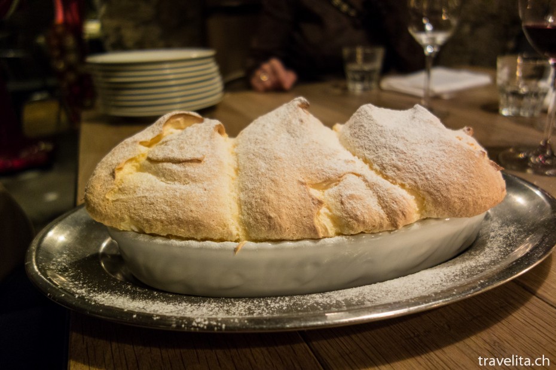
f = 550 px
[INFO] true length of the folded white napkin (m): 0.196
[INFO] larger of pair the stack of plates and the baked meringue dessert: baked meringue dessert
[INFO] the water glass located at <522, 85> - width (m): 0.075
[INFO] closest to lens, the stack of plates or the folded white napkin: stack of plates
